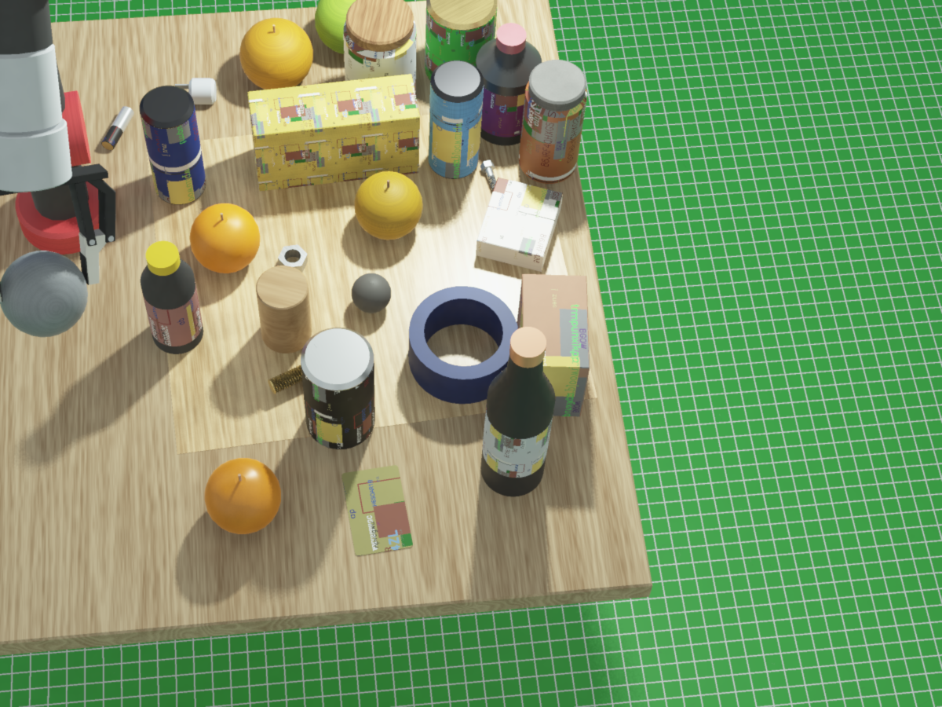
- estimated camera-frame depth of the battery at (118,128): 182 centimetres.
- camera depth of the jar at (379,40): 175 centimetres.
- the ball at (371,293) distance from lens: 170 centimetres.
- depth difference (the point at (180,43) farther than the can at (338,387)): 35 centimetres.
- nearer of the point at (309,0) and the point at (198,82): The point at (198,82).
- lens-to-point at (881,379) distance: 255 centimetres.
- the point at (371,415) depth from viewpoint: 163 centimetres.
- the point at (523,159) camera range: 180 centimetres.
